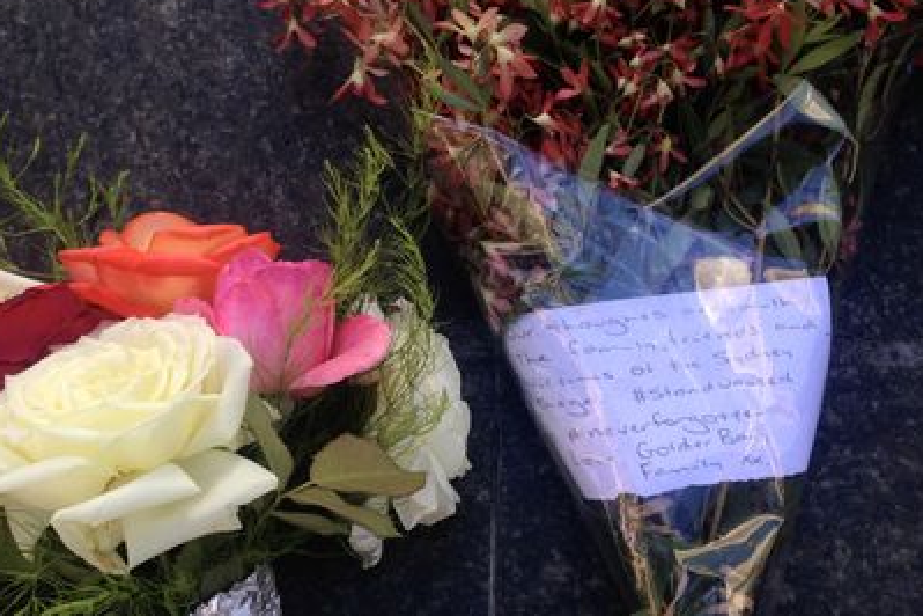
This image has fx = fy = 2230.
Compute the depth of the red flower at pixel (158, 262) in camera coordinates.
36.6 inches
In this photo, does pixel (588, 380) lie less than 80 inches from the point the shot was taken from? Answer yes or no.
Yes
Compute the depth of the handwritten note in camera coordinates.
38.0 inches
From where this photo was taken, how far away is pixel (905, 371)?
43.6 inches
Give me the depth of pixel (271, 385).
36.6 inches
